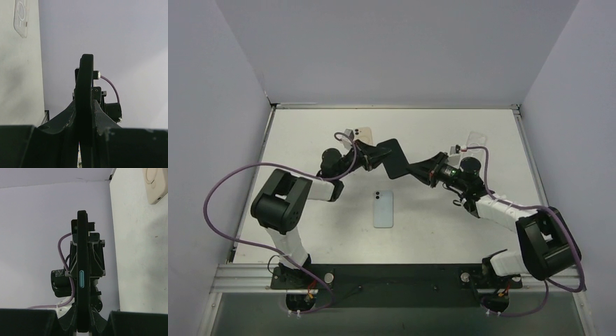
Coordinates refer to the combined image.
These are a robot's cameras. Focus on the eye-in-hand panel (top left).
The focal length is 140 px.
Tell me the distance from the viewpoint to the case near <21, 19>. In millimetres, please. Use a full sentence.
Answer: Seen from the camera, the case near <21, 19> lies at a depth of 438 mm.
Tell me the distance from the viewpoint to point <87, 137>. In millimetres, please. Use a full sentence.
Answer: Seen from the camera, point <87, 137> lies at a depth of 99 mm.
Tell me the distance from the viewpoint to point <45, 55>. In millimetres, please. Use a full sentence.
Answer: Seen from the camera, point <45, 55> lies at a depth of 730 mm.
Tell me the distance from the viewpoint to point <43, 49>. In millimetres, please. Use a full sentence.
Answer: Seen from the camera, point <43, 49> lies at a depth of 722 mm.
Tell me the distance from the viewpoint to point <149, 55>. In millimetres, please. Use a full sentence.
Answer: Seen from the camera, point <149, 55> lies at a depth of 763 mm.
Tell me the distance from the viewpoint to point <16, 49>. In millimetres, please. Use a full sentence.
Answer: Seen from the camera, point <16, 49> lies at a depth of 413 mm.
